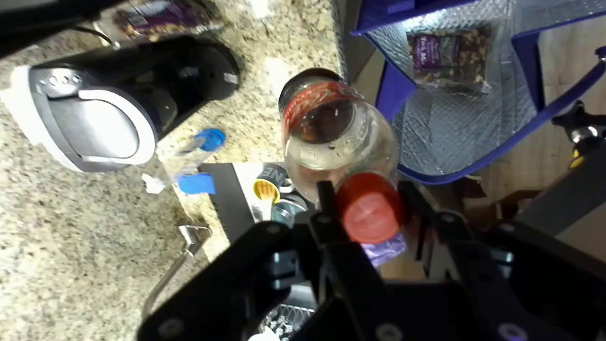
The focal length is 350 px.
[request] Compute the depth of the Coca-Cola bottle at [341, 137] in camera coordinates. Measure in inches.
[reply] About 7.7 inches from the camera.
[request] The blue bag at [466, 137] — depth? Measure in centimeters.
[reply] 63.1 centimeters from the camera.
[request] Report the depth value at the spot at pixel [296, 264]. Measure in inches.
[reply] Estimated at 4.7 inches.
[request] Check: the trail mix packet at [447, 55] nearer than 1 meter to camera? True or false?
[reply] True.
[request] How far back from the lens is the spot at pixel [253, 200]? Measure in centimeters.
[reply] The camera is 105.4 centimeters from the spot at pixel [253, 200].
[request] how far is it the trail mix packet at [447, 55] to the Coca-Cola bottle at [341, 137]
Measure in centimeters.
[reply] About 63.7 centimeters, straight-line.
